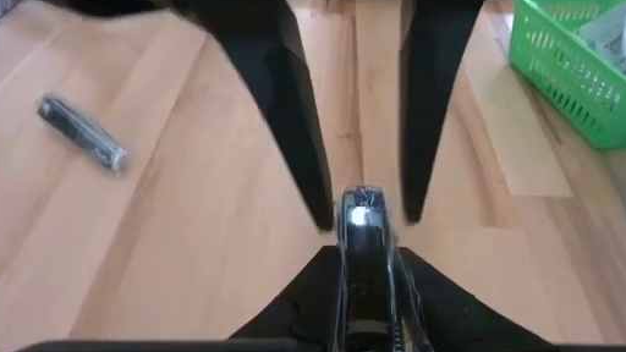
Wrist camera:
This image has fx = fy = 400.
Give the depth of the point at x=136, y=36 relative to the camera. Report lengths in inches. around 14.5 in
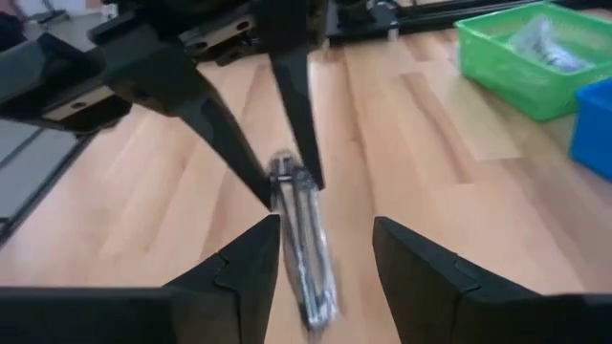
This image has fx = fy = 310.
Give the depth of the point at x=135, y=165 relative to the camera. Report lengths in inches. around 13.2 in
